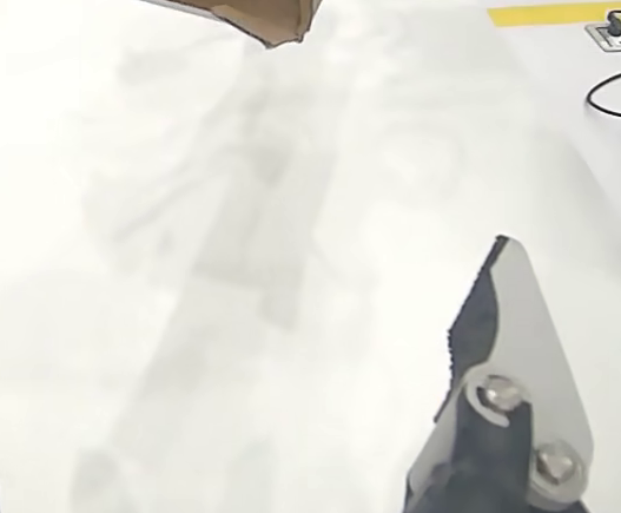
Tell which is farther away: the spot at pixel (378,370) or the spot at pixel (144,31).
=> spot at pixel (144,31)
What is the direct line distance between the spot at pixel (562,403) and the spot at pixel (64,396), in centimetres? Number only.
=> 20.3
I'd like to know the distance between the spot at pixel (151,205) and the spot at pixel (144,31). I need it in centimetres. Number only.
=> 19.5
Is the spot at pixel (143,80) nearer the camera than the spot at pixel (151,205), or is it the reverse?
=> spot at pixel (151,205)
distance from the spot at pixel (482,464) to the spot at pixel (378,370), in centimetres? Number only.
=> 18.0
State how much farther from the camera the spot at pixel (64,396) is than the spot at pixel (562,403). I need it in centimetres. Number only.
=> 13.9
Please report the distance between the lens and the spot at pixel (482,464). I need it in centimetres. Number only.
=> 7.8
